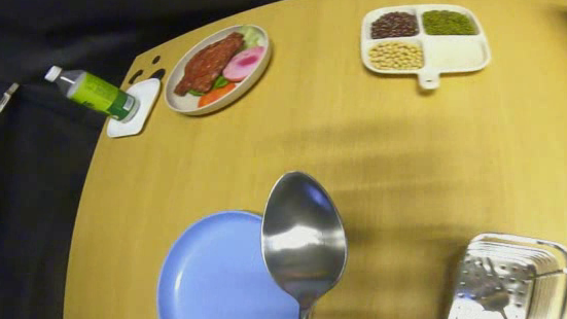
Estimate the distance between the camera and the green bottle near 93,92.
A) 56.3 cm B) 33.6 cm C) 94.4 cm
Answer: A)
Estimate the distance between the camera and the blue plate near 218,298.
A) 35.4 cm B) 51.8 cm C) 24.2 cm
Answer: A)
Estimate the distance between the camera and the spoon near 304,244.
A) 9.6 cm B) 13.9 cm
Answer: B)
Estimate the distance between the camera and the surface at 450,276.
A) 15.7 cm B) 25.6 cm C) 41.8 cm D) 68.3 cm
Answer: B)
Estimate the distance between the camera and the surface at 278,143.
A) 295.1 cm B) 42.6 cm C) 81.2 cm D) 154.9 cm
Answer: B)
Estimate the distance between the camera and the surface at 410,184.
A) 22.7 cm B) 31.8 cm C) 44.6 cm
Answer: B)
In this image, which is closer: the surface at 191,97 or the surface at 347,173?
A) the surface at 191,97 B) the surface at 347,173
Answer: B)
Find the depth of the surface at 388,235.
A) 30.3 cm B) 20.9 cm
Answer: A)
